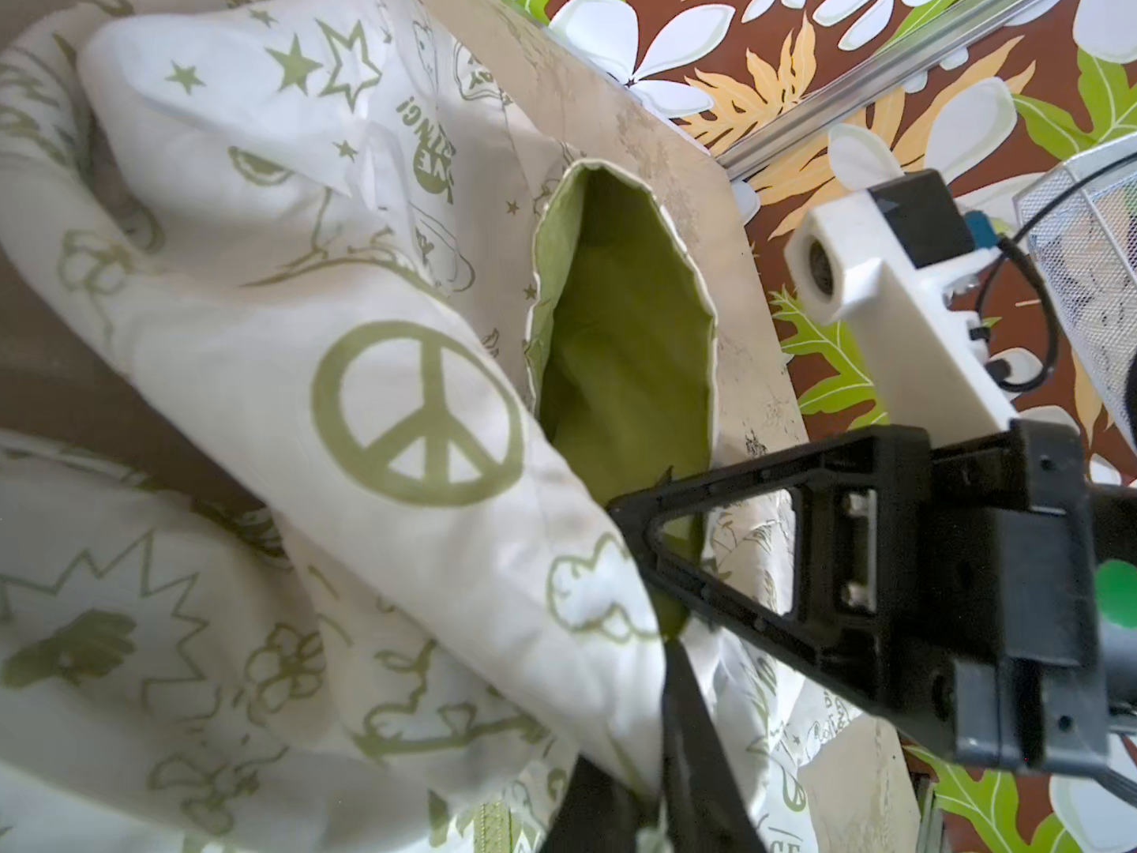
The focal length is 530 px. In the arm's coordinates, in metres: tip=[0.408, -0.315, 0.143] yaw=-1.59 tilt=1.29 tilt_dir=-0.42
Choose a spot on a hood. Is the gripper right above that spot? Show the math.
Hood: at (261, 151)
Going straight down, the gripper lands at: (307, 716)
Gap right in the picture ≈ -0.081 m
Gap up in the picture ≈ 0.099 m
Picture right, in the arm's axes = (cos(yaw), sin(yaw)) = (cos(-1.59), sin(-1.59)) = (-0.019, -1.000)
Picture up, in the arm's axes = (-sin(yaw), cos(yaw)) = (1.000, -0.019)
Move = gap right × picture right + gap up × picture up = -0.081 × (-0.019, -1.000) + 0.099 × (1.000, -0.019) = (0.101, 0.079) m
New position = tip + move = (0.408, -0.315) + (0.101, 0.079) = (0.509, -0.236) m
Length of the move = √(0.101² + 0.079²) = 0.128 m
Lined up (within 0.02 m)? 0.128 ≥ 0.02, so no
